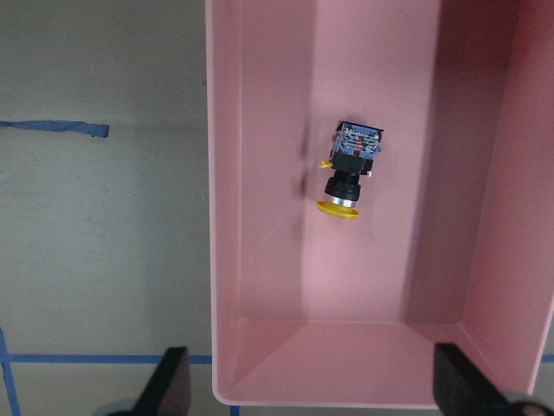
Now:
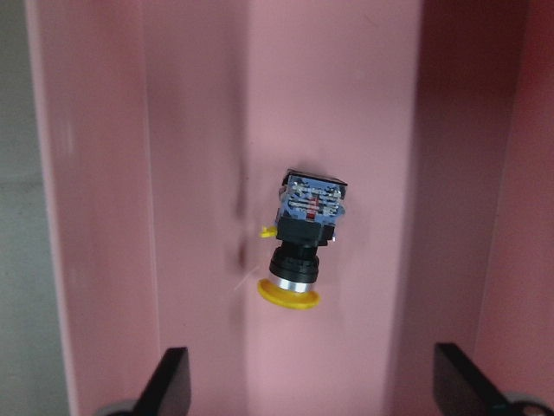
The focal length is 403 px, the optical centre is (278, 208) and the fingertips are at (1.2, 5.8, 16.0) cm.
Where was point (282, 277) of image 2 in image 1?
[334, 196]
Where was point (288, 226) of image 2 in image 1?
[340, 159]
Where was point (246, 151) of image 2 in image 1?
[309, 108]
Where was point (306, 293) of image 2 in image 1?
[351, 208]
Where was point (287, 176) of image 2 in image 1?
[341, 124]
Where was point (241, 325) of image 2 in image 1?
[301, 235]
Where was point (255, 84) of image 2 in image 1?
[318, 59]
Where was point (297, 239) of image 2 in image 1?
[346, 169]
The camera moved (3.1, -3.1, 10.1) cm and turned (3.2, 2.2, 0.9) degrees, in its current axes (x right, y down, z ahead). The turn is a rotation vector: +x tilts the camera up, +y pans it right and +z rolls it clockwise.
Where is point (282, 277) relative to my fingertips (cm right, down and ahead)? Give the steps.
Same point in image 1: (334, 196)
Lens distortion: small
Without the rotation = (334, 196) rotated by (-3.2, -2.2, -0.9) degrees = (318, 218)
Disparity in y = 218 - 277 = -59 px
Pixels from centre = 218 - 208 = 10 px
Depth = (focal length × move down - pixels from centre × move ahead) / disparity = (403 × (-3.1) - 10 × 10.1) / (-59) = (-1249.3 - 101) / (-59) = -1350.3 / (-59) = 22.9 cm
Right of the camera = (x - centre x) × depth / focal length = (282 - 278) × 22.9 / 403 = 0.2 cm
Down from the camera = (y - centre y) × depth / focal length = (277 - 208) × 22.9 / 403 = 3.9 cm
Offset = (right, down, depth) - fingertips = (0.2, 3.9, 22.9) - (1.2, 5.8, 16.0) = (-1.0, -1.9, 6.9) cm
Between the fingers? no
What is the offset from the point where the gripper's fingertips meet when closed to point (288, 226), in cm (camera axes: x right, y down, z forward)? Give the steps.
Same point in image 1: (340, 159)
Lens distortion: small
Without the rotation = (340, 159) rotated by (-3.2, -2.2, -0.9) degrees = (323, 181)
Disparity in y = 181 - 226 = -45 px
Pixels from centre = 181 - 208 = -27 px
Depth = (focal length × move down - pixels from centre × move ahead) / disparity = (403 × (-3.1) - (-27) × 10.1) / (-45) = (-1249.3 - (-272.7)) / (-45) = -976.6 / (-45) = 21.7 cm
Right of the camera = (x - centre x) × depth / focal length = (288 - 278) × 21.7 / 403 = 0.5 cm
Down from the camera = (y - centre y) × depth / focal length = (226 - 208) × 21.7 / 403 = 1.0 cm
Offset = (right, down, depth) - fingertips = (0.5, 1.0, 21.7) - (1.2, 5.8, 16.0) = (-0.7, -4.8, 5.7) cm
Between the fingers? no
